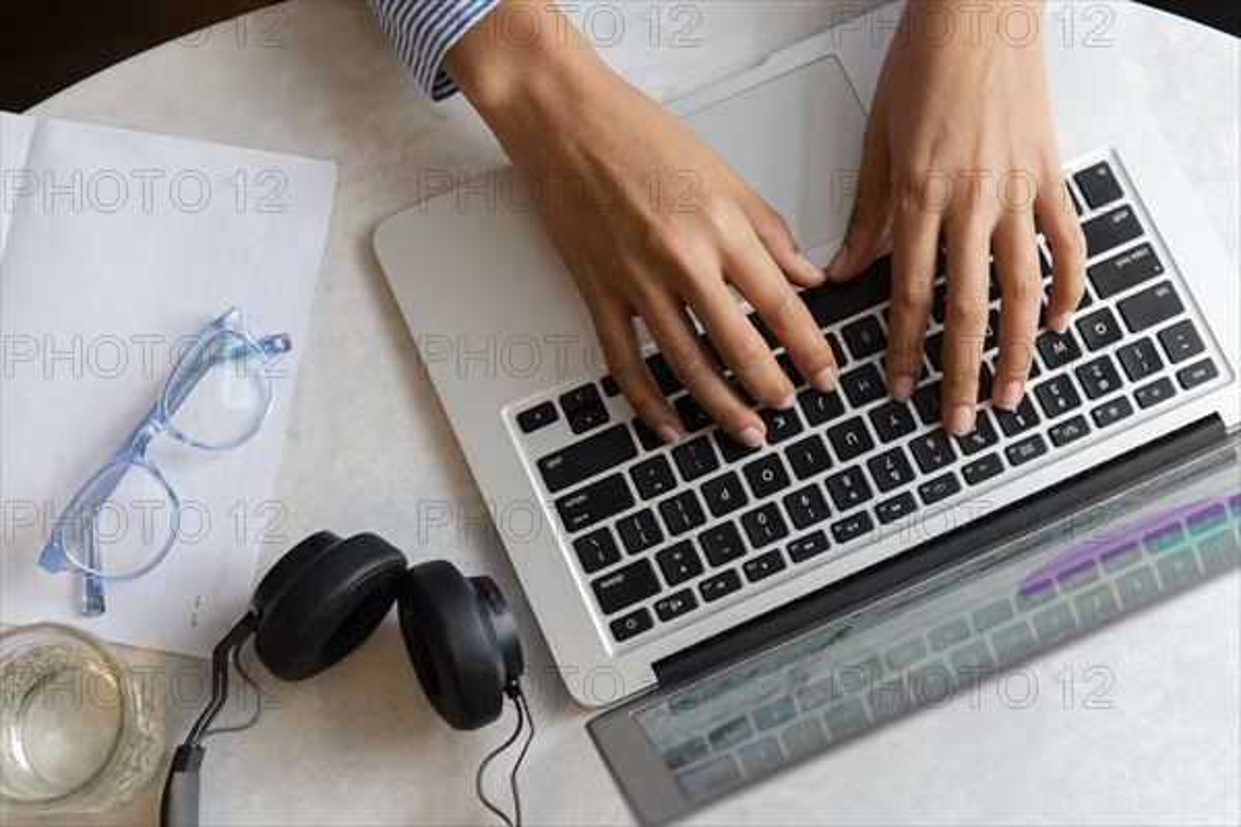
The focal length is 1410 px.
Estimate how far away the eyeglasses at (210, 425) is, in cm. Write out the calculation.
Endpoints: (289, 334), (81, 613)
Physical size ≈ 19.0 cm
Apparent size = √((289 - 81)² + (613 - 334)²) = 348 px
Depth = focal length · physical size / apparent size = 1410 · 19.0 / 348 = 77.0 cm
